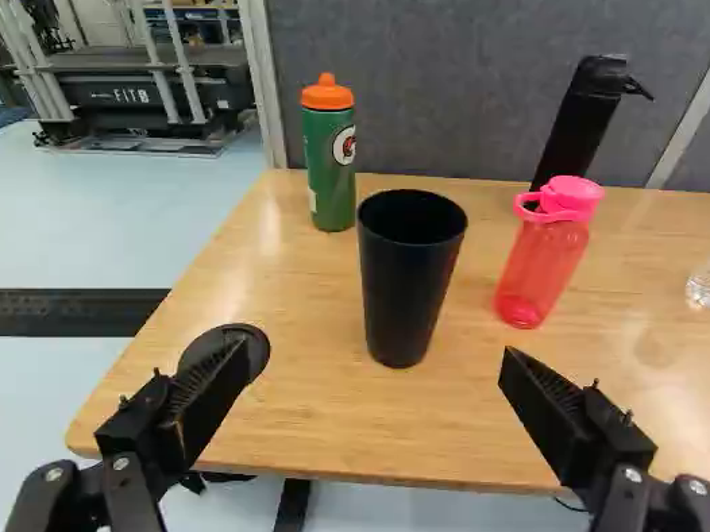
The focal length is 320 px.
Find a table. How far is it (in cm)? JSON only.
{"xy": [296, 413], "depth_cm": 30.3}
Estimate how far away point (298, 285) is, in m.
0.437
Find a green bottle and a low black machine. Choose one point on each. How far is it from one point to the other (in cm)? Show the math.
Green bottle: pixel (331, 184), depth: about 47.7 cm
Low black machine: pixel (134, 123), depth: about 246.4 cm
Difference across the image: about 208.7 cm
Depth difference = 246.4 - 47.7 = 198.7 cm
Total distance = sqrt(difference across the image^2 + depth difference^2) = sqrt(208.7^2 + 198.7^2) = 288.2 cm
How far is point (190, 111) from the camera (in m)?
2.359
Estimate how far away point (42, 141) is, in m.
2.585
